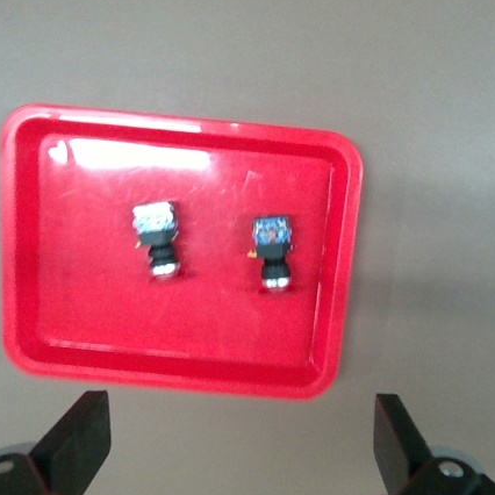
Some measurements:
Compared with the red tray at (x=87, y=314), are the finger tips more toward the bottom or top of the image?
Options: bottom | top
bottom
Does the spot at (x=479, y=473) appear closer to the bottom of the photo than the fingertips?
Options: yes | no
yes
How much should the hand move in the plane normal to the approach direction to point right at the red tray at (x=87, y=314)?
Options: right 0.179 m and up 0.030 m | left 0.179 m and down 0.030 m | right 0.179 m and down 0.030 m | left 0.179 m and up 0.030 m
left 0.179 m and down 0.030 m
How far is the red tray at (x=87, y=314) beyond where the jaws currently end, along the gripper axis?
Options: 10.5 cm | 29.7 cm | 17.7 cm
29.7 cm
